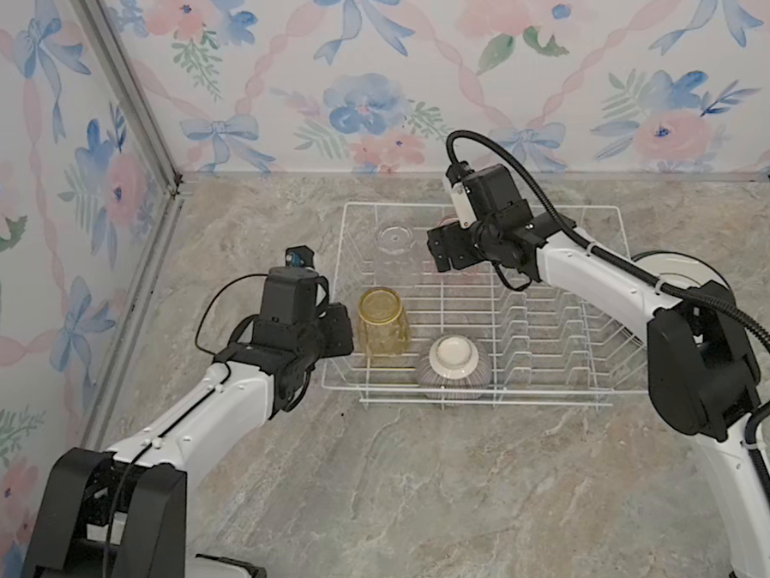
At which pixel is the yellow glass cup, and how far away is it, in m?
(384, 332), 0.922 m
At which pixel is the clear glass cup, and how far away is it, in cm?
(393, 232), 100.6 cm
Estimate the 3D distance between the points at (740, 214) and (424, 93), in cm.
62.1
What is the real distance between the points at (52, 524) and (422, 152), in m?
0.900
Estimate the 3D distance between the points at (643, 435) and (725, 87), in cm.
62.1
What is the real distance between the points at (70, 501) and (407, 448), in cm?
51.9
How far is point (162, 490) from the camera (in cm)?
43.8
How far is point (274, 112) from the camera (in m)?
1.149
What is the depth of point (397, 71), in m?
1.085
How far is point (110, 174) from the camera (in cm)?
107.0
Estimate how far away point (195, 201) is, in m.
1.203
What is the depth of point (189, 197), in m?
1.206
